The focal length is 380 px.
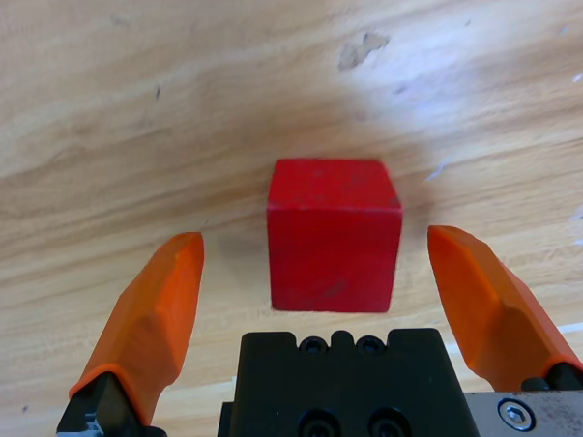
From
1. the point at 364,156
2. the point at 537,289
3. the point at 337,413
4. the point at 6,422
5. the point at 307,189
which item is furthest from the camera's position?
the point at 6,422

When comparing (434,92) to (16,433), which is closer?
(434,92)

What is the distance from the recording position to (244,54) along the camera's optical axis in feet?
0.415

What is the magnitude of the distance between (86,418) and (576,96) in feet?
0.549

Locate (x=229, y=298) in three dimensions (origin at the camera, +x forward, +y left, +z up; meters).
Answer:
(0.180, 0.029, -0.038)

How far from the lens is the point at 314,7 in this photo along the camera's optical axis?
119 millimetres

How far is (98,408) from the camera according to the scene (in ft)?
0.238

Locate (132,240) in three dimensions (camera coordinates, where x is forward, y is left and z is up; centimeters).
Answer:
(16.6, 6.9, -1.0)

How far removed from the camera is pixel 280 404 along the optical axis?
0.211ft

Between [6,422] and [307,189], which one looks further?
[6,422]

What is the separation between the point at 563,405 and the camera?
0.227ft

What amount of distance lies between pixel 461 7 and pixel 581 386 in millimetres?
108

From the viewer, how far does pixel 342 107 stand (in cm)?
13.4

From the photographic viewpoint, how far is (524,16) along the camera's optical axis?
0.117 m

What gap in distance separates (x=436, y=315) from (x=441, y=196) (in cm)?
6.4

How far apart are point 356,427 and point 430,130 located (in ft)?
0.354

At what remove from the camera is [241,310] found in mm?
183

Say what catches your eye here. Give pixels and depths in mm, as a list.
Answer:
- red cube [334,234]: 111 mm
